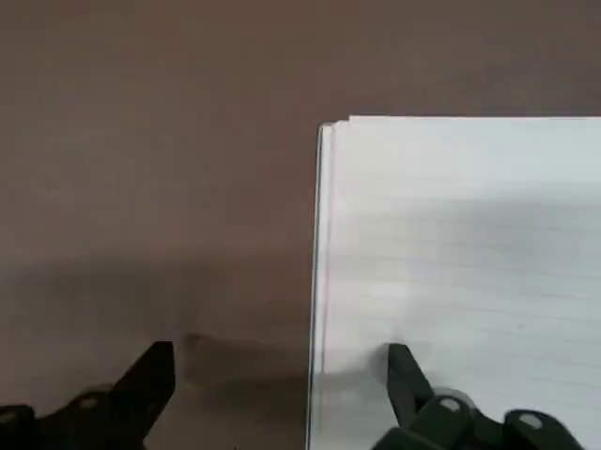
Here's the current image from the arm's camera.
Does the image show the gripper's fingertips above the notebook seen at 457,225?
No.

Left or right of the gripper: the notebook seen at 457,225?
Right.

